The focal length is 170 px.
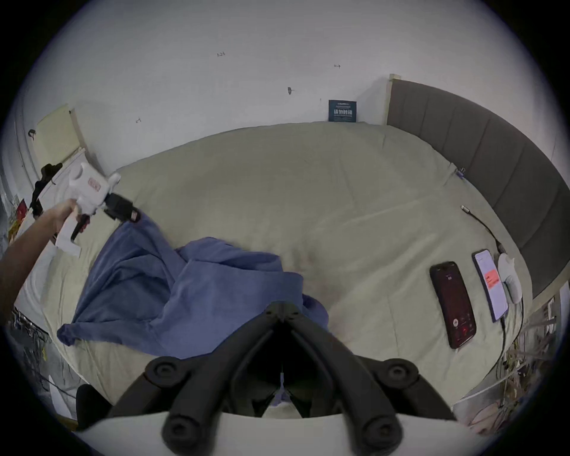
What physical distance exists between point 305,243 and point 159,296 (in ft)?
0.83

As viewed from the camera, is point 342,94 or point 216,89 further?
point 342,94

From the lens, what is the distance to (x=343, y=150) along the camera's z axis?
0.48 metres

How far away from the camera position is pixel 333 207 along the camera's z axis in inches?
12.55

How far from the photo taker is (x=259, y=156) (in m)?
0.50

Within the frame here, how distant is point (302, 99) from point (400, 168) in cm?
69.7

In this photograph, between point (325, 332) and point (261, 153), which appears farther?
point (261, 153)

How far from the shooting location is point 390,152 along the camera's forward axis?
0.47 m

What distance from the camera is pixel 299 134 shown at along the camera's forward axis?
0.64m

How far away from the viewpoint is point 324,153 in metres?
0.48

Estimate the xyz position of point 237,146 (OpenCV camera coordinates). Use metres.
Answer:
(-0.186, -0.322, 0.599)

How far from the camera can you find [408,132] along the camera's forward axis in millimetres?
598

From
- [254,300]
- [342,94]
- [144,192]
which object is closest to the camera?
[254,300]

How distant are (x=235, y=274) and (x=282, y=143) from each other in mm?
527

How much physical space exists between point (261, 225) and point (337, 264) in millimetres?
150

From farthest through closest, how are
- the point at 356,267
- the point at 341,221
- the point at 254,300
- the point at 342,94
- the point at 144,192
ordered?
the point at 342,94 > the point at 144,192 > the point at 341,221 > the point at 356,267 > the point at 254,300

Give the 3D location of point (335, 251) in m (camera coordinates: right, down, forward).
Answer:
(0.079, 0.036, 0.259)

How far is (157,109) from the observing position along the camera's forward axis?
65.7 cm

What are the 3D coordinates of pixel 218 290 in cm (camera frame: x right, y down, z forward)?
(-8.3, 7.8, 19.3)

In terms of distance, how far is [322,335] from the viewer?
69 mm

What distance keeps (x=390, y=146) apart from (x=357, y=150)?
0.17 metres

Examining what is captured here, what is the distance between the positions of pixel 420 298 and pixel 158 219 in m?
0.56
